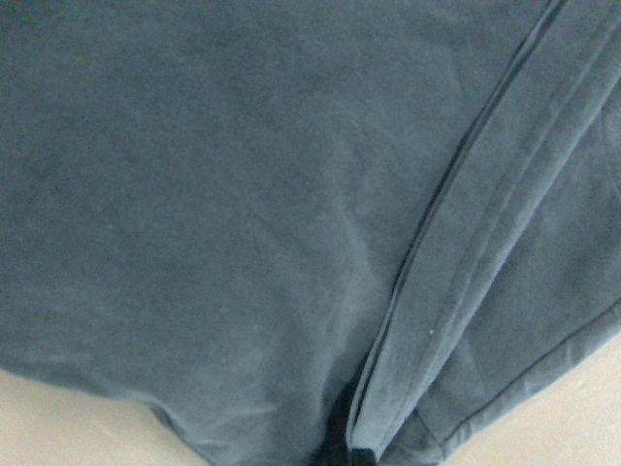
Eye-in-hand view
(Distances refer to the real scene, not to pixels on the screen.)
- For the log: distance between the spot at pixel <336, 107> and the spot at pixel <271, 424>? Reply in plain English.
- Roughly 11.1 cm in a straight line.
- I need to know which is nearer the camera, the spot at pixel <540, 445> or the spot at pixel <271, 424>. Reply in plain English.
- That's the spot at pixel <271, 424>.
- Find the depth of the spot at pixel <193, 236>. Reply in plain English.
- I'd estimate 14.1 cm.
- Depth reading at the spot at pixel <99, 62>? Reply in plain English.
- I'd say 13.9 cm.
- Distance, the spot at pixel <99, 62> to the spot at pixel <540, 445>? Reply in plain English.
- It comes to 22.7 cm.
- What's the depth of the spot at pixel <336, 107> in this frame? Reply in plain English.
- I'd say 15.6 cm.
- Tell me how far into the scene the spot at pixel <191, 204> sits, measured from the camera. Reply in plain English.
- I'd say 14.1 cm.
